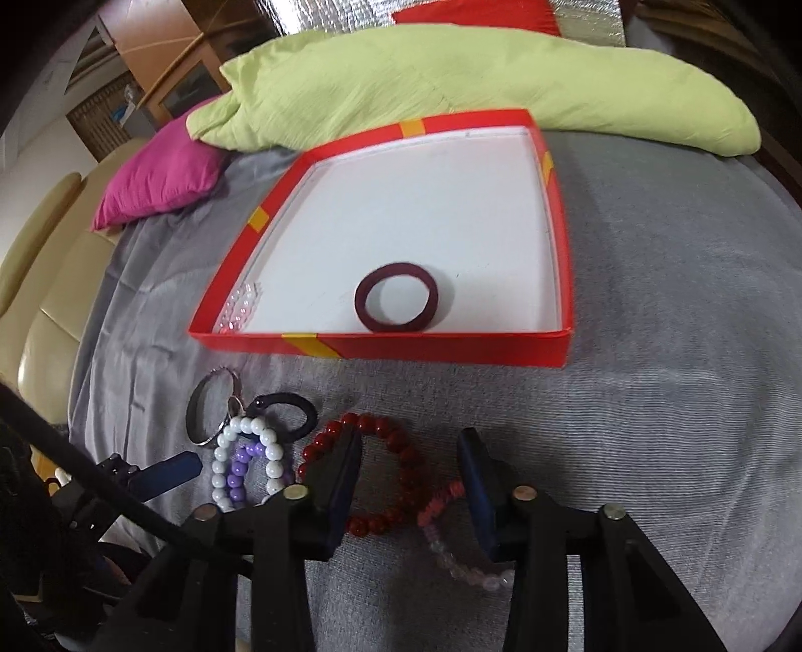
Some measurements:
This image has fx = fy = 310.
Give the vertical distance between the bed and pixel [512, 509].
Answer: 4.8 centimetres
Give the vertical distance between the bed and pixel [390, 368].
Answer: 0.0 centimetres
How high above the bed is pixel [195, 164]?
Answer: 8.5 centimetres
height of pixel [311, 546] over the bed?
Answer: 6.8 centimetres
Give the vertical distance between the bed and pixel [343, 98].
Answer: 6.4 centimetres
